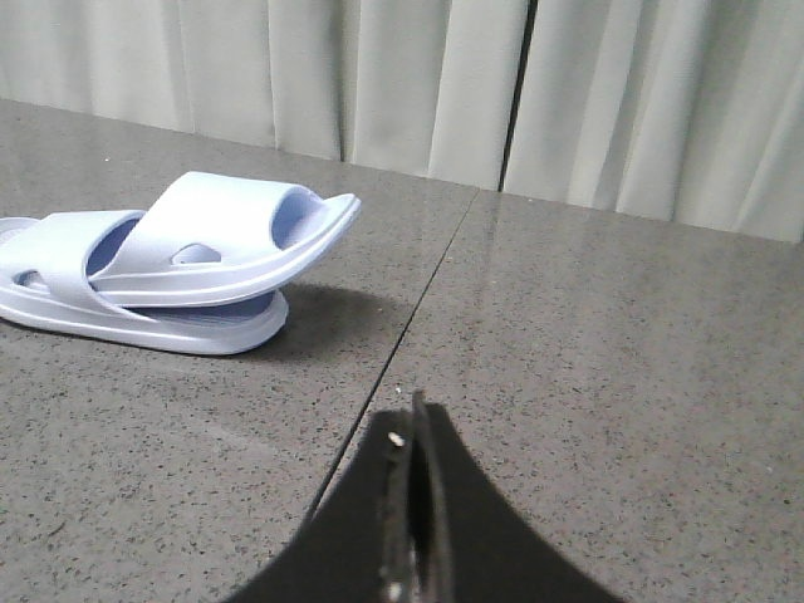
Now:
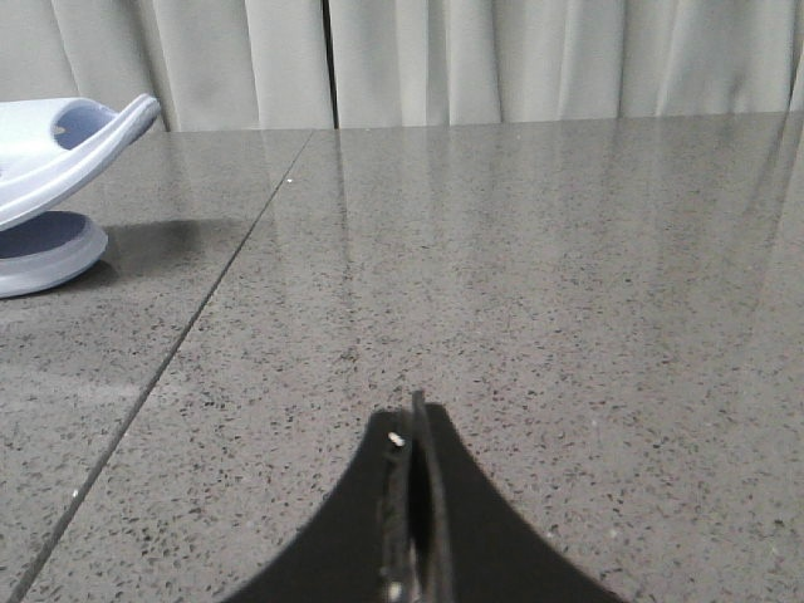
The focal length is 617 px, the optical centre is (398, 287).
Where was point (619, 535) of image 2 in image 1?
out of view
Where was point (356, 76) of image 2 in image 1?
[532, 146]
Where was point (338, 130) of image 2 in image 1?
[502, 194]
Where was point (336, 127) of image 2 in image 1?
[500, 190]
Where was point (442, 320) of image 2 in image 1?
[585, 501]
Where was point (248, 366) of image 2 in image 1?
hidden
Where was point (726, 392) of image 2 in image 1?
out of view
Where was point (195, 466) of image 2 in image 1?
out of view
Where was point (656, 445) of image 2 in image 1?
out of view
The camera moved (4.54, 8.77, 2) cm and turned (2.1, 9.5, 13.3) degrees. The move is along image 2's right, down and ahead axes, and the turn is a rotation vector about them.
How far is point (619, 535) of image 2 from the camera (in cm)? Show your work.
Same point in image 1: out of view, so can't triangulate
Depth ≈ 19.6 cm
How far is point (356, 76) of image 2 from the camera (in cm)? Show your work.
Same point in image 1: (532, 146)
Lens distortion: small
Corrected for the turn = (532, 146) rotated by (-2.1, -9.5, -13.3) degrees = (396, 157)
Shift in y = 157 − 76 = 81 px
Pixels from centre = 157 − 287 = -130 px
Depth = (focal length × move down − pixels from centre × move ahead) / shift = (617 × 8.77 − (-130) × 2) / 81 = (5411.09 − (-260)) / 81 = 5671.09 / 81 = 70.0 cm
